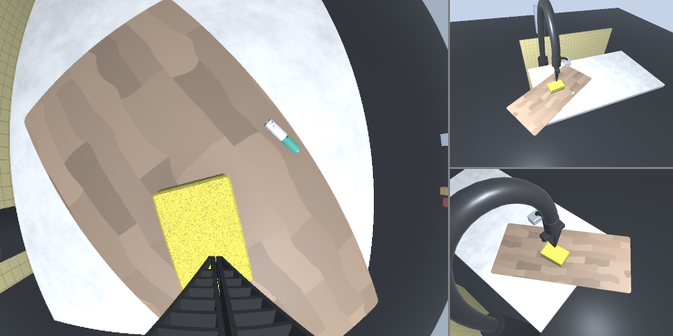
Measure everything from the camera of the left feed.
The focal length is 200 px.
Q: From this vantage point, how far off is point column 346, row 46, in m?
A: Roughly 1.239m.
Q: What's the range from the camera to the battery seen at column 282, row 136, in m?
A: Depth: 0.202m.
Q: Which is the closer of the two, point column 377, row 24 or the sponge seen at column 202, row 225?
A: The sponge seen at column 202, row 225, it seems.
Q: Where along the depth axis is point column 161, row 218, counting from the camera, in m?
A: About 0.166m.
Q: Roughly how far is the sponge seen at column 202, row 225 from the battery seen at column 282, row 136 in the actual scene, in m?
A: Roughly 0.118m in a straight line.
